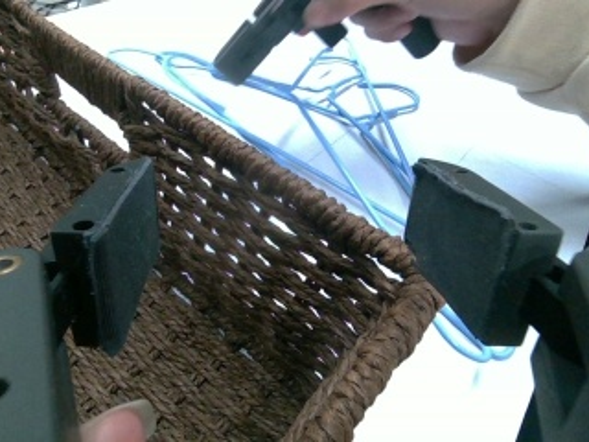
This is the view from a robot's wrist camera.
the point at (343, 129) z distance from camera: 37.1cm
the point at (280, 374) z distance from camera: 20.2cm
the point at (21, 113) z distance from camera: 27.3cm
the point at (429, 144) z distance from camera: 37.8cm
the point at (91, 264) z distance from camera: 7.1cm
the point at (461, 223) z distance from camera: 9.2cm
